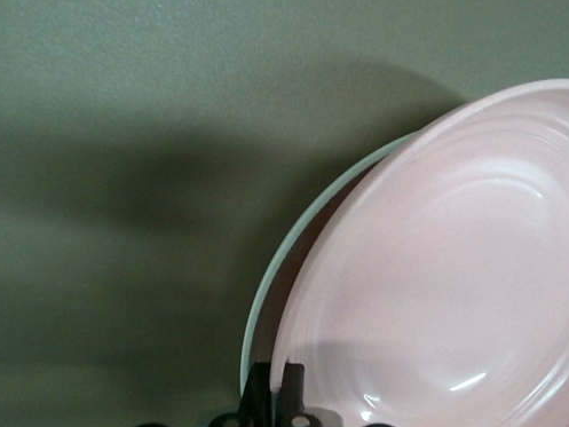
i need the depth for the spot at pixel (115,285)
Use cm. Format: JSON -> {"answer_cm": 16.7}
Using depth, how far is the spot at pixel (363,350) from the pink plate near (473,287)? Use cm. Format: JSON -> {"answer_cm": 5.5}
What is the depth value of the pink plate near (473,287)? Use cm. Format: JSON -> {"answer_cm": 18.2}
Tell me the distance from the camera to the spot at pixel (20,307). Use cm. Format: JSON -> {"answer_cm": 16.0}
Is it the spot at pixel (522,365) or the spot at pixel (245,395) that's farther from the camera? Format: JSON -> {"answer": "spot at pixel (522,365)"}
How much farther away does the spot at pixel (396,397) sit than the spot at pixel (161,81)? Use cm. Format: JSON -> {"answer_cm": 3.1}
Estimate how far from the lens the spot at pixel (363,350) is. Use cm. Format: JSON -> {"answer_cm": 17.1}
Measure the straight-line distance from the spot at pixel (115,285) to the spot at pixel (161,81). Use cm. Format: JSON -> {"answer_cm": 7.6}
